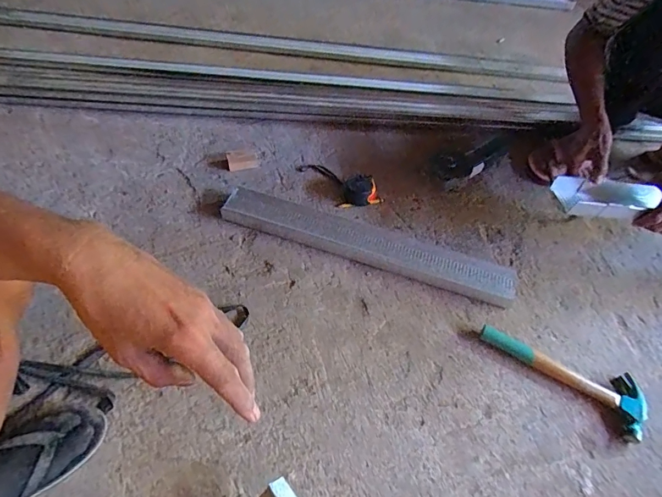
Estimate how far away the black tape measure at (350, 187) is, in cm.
93.9
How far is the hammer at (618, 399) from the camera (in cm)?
71.1
